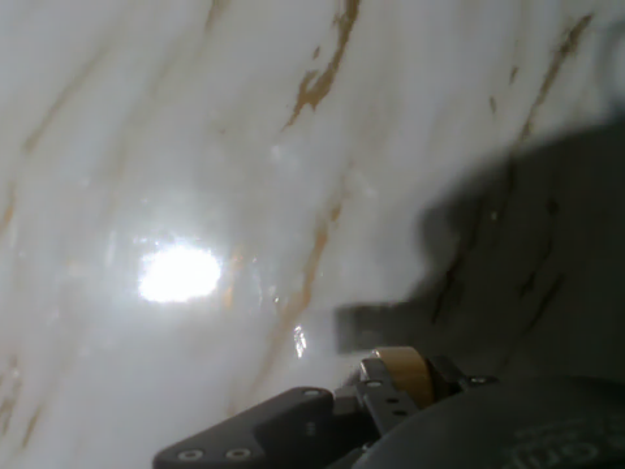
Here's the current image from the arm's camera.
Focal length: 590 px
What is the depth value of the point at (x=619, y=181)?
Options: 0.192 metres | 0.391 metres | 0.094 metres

0.391 metres

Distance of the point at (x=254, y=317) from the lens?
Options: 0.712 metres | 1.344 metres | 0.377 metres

0.377 metres

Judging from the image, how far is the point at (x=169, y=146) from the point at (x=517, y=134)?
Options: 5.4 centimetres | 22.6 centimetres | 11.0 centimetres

22.6 centimetres

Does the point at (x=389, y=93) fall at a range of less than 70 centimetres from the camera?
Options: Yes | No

Yes

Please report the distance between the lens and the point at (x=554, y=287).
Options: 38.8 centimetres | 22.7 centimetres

38.8 centimetres

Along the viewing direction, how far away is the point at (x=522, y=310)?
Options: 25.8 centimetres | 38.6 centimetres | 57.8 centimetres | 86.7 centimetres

38.6 centimetres

